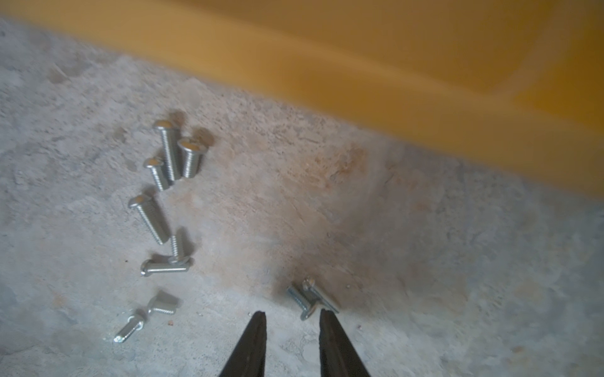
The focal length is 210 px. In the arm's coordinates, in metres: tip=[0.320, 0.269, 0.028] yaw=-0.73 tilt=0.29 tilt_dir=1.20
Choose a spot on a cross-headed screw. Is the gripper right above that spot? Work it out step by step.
Cross-headed screw: at (153, 162)
Where the gripper would land: (296, 303)
Offset right in the picture: about -0.063 m
Offset up in the picture: about 0.064 m
Picture right, in the arm's axes = (cos(yaw), sin(yaw)) = (cos(-0.73), sin(-0.73)) = (0.745, -0.667)
Picture up, in the arm's axes = (-sin(yaw), cos(yaw)) = (0.667, 0.745)
Move = offset right * picture right + offset up * picture up = -0.063 * (0.745, -0.667) + 0.064 * (0.667, 0.745) = (-0.004, 0.090) m
New position = tip + move = (0.320, 0.269) + (-0.004, 0.090) = (0.316, 0.359) m
Distance to move = sqrt((-0.004)^2 + 0.090^2) = 0.090 m
Lined up (within 0.02 m)? 0.090 >= 0.02, so no
